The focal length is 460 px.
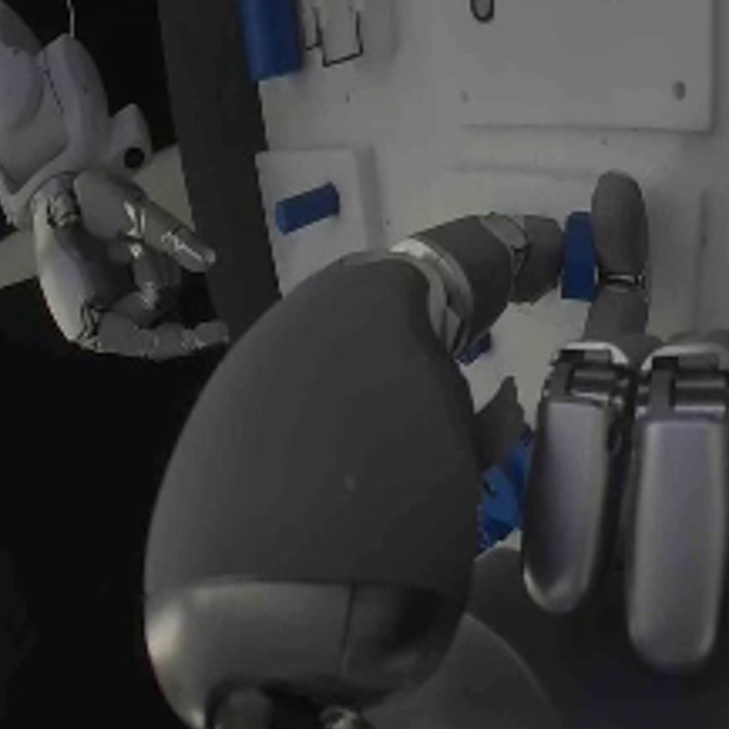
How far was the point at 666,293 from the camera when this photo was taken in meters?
0.130

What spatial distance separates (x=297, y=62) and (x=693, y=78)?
0.820ft

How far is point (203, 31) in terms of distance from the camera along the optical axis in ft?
1.502

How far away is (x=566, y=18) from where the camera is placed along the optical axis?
125mm

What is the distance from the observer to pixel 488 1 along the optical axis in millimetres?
148

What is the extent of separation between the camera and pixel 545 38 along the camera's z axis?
0.134 meters

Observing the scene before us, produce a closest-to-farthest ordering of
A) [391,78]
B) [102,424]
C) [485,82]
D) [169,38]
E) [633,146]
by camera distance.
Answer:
1. [633,146]
2. [485,82]
3. [391,78]
4. [169,38]
5. [102,424]

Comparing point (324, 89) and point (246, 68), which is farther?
point (246, 68)

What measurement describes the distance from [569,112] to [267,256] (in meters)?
0.377

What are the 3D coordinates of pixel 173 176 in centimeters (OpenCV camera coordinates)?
(-65.3, -46.5, 144.2)

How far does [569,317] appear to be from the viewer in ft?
0.566

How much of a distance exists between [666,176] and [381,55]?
0.147 metres

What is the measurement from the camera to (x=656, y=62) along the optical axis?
0.345 feet

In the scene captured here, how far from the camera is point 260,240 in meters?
0.476

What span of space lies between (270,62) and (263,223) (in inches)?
7.46

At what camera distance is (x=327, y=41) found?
0.224 metres

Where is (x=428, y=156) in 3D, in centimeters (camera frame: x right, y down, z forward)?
(2.9, -8.3, 21.7)

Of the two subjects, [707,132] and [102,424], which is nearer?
[707,132]

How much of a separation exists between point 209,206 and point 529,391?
1.713 feet

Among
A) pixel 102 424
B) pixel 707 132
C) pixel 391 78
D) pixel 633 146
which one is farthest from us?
pixel 102 424

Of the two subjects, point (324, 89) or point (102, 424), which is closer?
point (324, 89)

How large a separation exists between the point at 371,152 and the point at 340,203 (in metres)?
0.035

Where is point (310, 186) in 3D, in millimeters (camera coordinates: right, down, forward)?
(-39, -93, 303)
